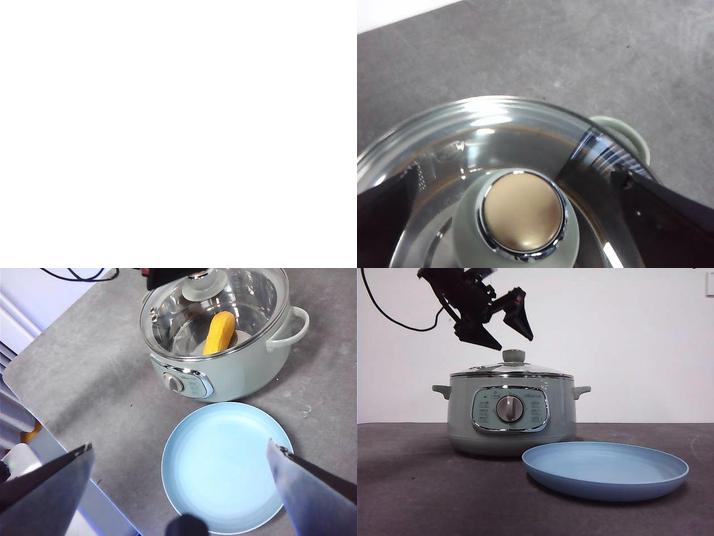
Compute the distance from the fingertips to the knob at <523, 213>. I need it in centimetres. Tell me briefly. Distance from the fingertips to the knob at <523, 213>: 2.4 centimeters.
